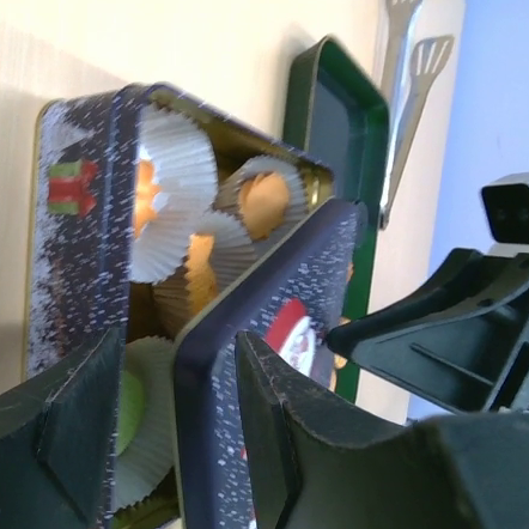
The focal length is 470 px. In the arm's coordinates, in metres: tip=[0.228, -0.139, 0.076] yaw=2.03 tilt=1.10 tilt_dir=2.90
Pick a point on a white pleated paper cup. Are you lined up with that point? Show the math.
White pleated paper cup: at (146, 461)
Where the gripper would land, going straight down: (48, 313)
Offset right in the picture ≈ 0.019 m
Offset up in the picture ≈ -0.061 m
Picture right, in the arm's axes = (cos(yaw), sin(yaw)) = (cos(2.03), sin(2.03)) = (-0.443, 0.896)
Picture up, in the arm's axes = (-sin(yaw), cos(yaw)) = (-0.896, -0.443)
Move = offset right * picture right + offset up * picture up = 0.019 * (-0.443, 0.896) + (-0.061) * (-0.896, -0.443) = (0.046, 0.044) m
Goal = tip + move = (0.228, -0.139) + (0.046, 0.044) = (0.274, -0.095) m
Length of the move = sqrt(0.046^2 + 0.044^2) = 0.064 m
Lined up (within 0.02 m)? 0.064 >= 0.02, so no
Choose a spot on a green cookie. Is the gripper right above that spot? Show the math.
Green cookie: at (133, 394)
Where the gripper would land, going straight down: (48, 313)
Offset right in the picture ≈ 0.020 m
Offset up in the picture ≈ -0.033 m
Picture right, in the arm's axes = (cos(yaw), sin(yaw)) = (cos(2.03), sin(2.03)) = (-0.443, 0.896)
Picture up, in the arm's axes = (-sin(yaw), cos(yaw)) = (-0.896, -0.443)
Move = offset right * picture right + offset up * picture up = 0.020 * (-0.443, 0.896) + (-0.033) * (-0.896, -0.443) = (0.021, 0.033) m
Goal = tip + move = (0.228, -0.139) + (0.021, 0.033) = (0.249, -0.106) m
Length of the move = sqrt(0.021^2 + 0.033^2) = 0.039 m
Lined up (within 0.02 m)? 0.039 >= 0.02, so no
